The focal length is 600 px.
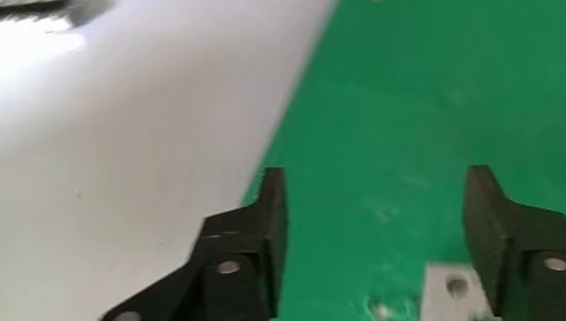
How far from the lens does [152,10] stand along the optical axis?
490 millimetres

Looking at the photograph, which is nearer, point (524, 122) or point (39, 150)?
point (524, 122)

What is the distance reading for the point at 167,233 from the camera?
1.206 ft

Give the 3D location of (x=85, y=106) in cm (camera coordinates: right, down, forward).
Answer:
(-14.5, -4.0, 45.6)

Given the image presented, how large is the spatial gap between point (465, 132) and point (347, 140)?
55mm

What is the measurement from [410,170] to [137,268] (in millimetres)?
183

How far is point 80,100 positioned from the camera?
46.1 centimetres

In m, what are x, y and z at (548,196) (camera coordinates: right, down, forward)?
(0.111, 0.015, 0.239)

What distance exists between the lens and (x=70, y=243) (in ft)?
1.287

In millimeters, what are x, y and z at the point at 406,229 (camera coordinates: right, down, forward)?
(53, 30, 252)

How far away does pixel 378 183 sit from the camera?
267mm

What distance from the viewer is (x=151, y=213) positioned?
0.381m

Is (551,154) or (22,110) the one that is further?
(22,110)

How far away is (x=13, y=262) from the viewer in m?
0.401

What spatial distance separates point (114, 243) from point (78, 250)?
0.084 feet

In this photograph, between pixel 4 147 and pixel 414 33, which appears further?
pixel 4 147

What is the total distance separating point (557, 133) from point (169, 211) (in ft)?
0.759

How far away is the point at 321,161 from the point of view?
0.929 feet

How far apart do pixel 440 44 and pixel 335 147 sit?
0.246 feet

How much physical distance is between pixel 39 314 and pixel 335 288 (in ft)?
0.691

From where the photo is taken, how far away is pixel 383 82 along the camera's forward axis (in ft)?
0.963
